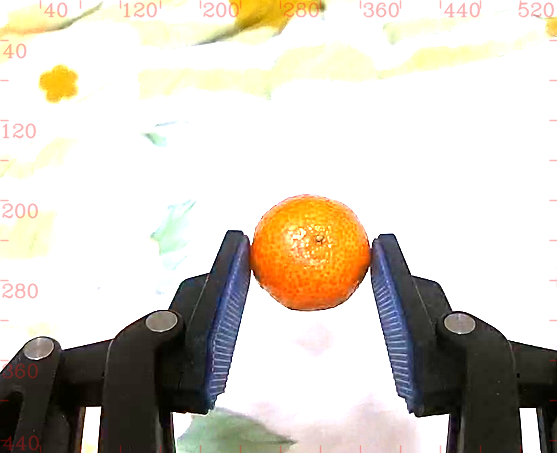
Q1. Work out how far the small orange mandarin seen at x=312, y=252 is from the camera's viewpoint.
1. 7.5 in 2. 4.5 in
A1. 2.

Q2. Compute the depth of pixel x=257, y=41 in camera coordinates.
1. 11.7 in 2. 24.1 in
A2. 2.

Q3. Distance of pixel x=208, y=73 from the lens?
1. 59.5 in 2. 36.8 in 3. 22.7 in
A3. 3.

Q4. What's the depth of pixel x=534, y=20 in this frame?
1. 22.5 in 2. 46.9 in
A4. 1.

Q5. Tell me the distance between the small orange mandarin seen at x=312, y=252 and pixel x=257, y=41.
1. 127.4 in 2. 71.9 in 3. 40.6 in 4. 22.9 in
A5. 4.

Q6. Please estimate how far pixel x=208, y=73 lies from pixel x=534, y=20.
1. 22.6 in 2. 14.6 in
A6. 1.

